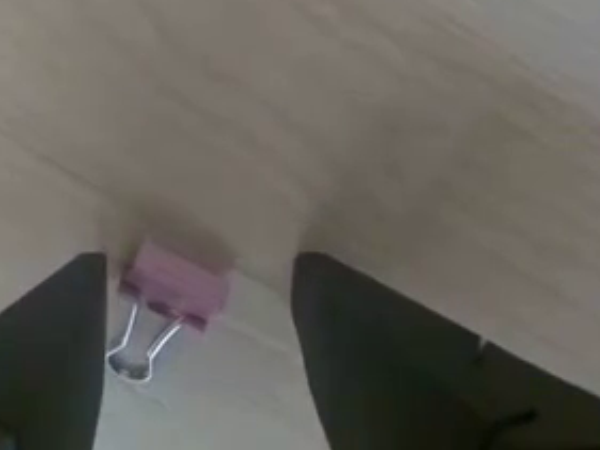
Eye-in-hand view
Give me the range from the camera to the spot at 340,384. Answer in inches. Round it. roughly 4 inches
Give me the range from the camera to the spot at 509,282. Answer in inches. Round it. roughly 4 inches
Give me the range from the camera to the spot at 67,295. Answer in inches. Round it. roughly 3 inches
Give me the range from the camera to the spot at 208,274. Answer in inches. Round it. roughly 4 inches
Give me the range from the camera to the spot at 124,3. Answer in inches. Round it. roughly 4 inches
